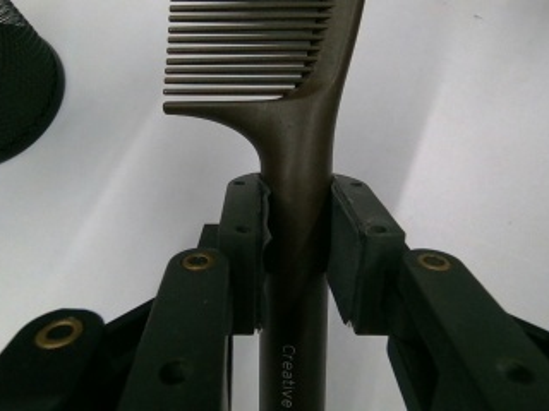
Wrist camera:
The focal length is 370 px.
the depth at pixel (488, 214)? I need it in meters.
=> 0.167 meters
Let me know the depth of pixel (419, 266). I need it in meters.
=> 0.070 meters
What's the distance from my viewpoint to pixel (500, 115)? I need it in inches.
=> 7.2 inches
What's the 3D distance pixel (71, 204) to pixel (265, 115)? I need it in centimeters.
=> 12.4 centimeters
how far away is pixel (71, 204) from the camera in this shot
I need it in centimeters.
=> 16.9 centimeters
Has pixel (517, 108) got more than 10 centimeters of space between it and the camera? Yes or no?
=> Yes
